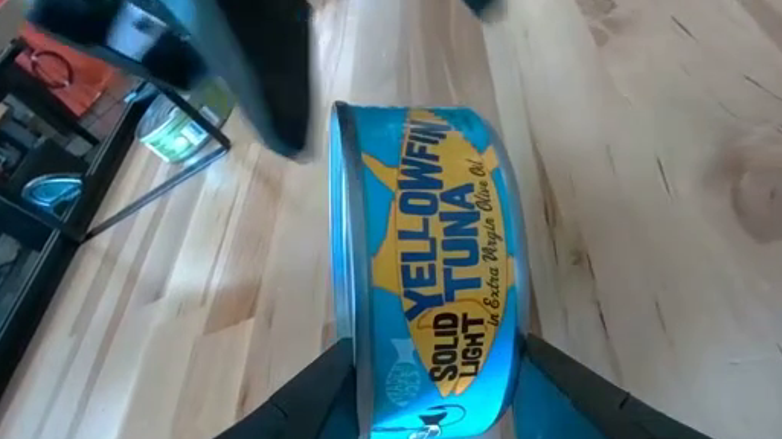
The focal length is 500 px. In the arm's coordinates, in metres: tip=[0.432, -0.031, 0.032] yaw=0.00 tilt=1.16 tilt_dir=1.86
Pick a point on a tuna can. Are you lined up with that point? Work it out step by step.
Tuna can: pixel (432, 256)
Spot straight below the gripper: (434, 361)
Error right in the image ≈ 0.014 m
Error up in the image ≈ 0.004 m
Image right, in the arm's axes = (cos(yaw), sin(yaw)) = (cos(0.00), sin(0.00)) = (1.000, 0.000)
Image up, in the arm's axes = (-sin(yaw), cos(yaw)) = (0.000, 1.000)
Move = error right · image right + error up · image up = 0.014 · (1.000, 0.000) + 0.004 · (0.000, 1.000) = (0.014, 0.004) m
New position = tip + move = (0.432, -0.031) + (0.014, 0.004) = (0.446, -0.027) m
Distance to move = √(0.014² + 0.004²) = 0.015 m
Lined up (within 0.02 m)? 0.015 < 0.02, so yes
